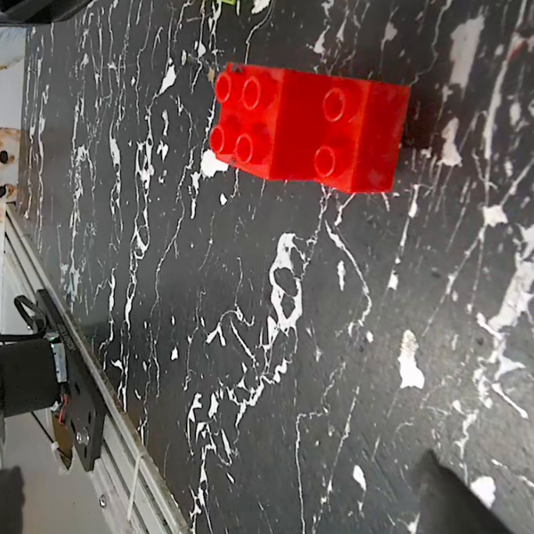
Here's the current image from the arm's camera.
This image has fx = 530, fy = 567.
1. How long would the red lego located at (x=304, y=127) be if I held it up to a ruler? Answer in a sentence.
The real-world length of the red lego located at (x=304, y=127) comes to approximately 5.9 cm.
2. I'd like the distance from the camera to the red lego located at (x=304, y=127). Answer in a sentence.
Judging by eye, the red lego located at (x=304, y=127) is 16.1 cm from the camera.
